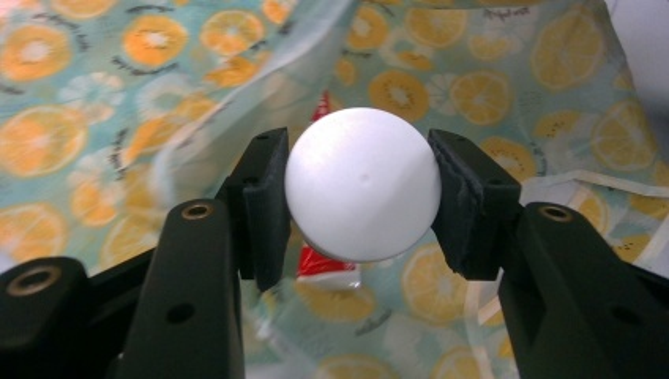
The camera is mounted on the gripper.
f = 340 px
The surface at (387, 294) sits 21.3cm from the camera.
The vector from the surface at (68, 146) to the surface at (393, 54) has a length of 24.5cm.
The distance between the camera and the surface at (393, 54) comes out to 28.1cm.
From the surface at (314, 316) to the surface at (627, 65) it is 25.3cm.
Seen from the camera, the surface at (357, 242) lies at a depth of 7.8cm.
